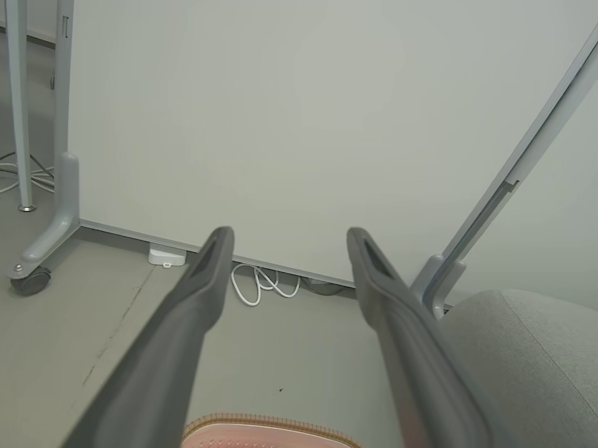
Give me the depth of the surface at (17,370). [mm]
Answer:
499 millimetres
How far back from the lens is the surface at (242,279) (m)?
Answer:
0.865 metres
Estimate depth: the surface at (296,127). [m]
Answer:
0.650 metres
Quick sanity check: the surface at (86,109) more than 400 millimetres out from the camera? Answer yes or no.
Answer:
Yes
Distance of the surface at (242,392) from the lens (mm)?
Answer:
602 millimetres
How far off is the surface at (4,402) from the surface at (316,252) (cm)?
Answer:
66.3 centimetres
